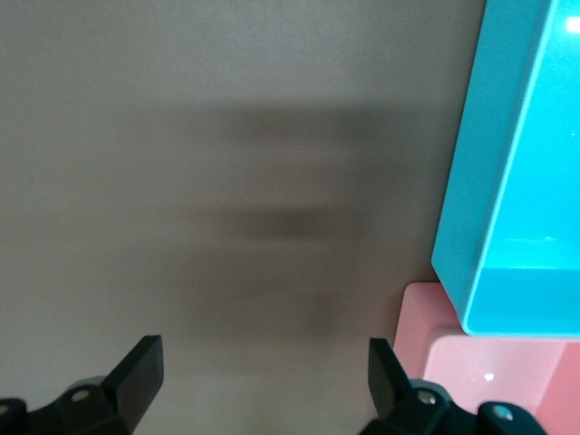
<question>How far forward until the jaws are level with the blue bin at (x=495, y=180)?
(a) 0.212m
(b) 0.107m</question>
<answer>(b) 0.107m</answer>
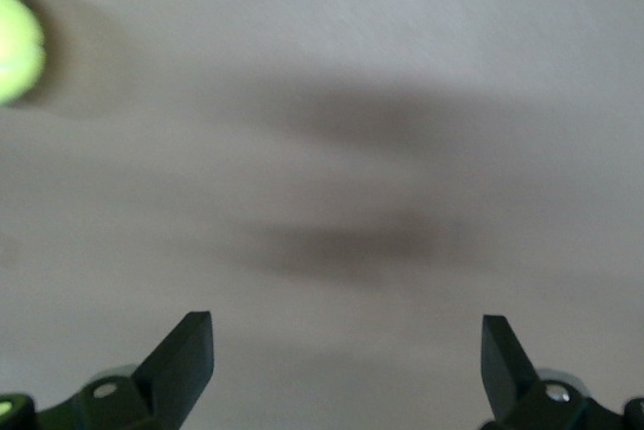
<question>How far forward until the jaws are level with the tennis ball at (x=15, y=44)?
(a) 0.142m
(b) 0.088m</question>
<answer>(b) 0.088m</answer>
